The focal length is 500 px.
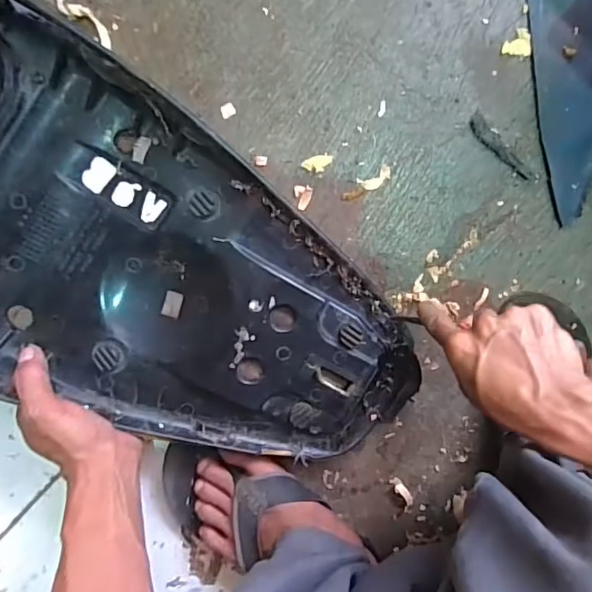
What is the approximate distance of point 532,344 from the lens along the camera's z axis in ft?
1.115

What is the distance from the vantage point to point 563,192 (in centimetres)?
46.4

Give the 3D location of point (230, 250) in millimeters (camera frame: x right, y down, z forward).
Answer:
(-53, -42, 463)

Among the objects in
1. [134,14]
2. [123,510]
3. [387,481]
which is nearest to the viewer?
[123,510]

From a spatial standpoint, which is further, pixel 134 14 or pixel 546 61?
pixel 134 14

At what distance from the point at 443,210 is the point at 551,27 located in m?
0.208

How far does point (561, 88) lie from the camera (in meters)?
0.447

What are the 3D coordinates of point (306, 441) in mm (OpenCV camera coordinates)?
(17, 145, 516)

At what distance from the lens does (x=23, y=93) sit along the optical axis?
45.8 centimetres

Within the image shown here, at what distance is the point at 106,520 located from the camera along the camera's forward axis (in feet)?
1.420

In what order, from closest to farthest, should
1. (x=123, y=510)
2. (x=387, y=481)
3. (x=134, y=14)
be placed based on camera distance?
(x=123, y=510) < (x=134, y=14) < (x=387, y=481)

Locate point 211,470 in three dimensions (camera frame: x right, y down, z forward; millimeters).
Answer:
(-76, 171, 529)

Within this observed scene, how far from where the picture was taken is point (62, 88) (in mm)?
462

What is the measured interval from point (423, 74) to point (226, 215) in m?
0.236

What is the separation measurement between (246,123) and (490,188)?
25.4 centimetres

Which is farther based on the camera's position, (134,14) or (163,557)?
(163,557)

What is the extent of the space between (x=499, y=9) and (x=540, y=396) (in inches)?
14.75

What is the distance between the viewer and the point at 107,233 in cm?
48.4

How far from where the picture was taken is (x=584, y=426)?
306 mm

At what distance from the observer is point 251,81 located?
1.600 ft

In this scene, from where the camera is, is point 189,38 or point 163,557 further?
point 163,557

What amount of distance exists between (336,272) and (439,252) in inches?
4.50

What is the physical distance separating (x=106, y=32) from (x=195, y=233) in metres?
0.207
